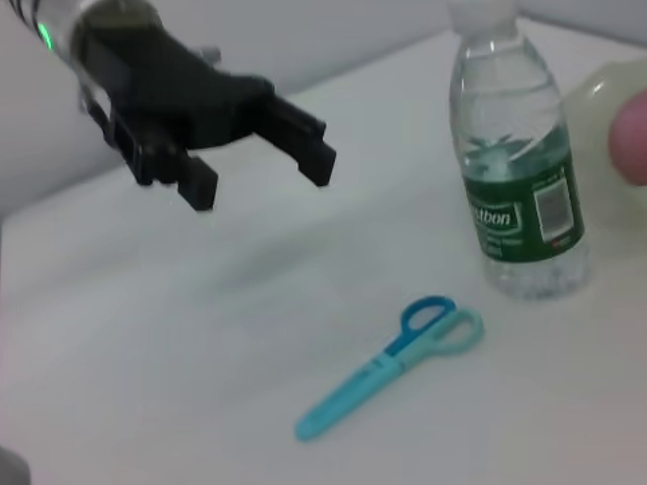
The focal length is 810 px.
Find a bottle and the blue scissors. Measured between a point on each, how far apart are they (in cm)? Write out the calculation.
Bottle: pixel (508, 122), depth ≈ 41.1 cm
Blue scissors: pixel (421, 343), depth ≈ 44.8 cm
Gap across the image ≈ 12.4 cm
Depth gap = 44.8 − 41.1 = 3.7 cm
Straight-line distance = √(gap across the image² + depth gap²) = √(12.4² + 3.7²) = 12.9 cm
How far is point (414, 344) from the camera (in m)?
0.449
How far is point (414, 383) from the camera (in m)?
0.433
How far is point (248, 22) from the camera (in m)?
0.870
